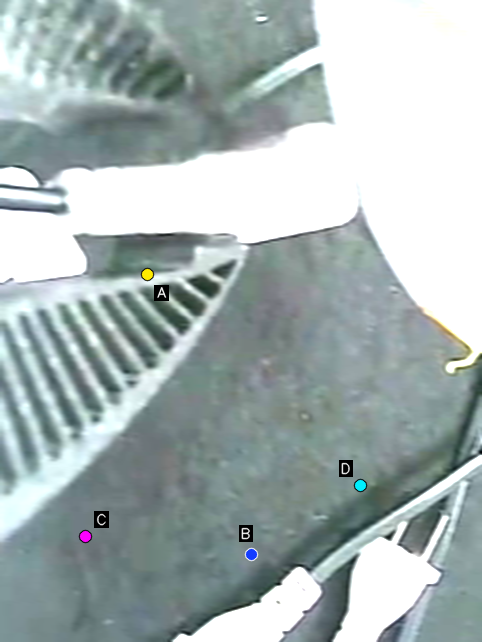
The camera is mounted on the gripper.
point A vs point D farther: point D
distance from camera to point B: 234 mm
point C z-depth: 216 mm
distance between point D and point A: 150 mm
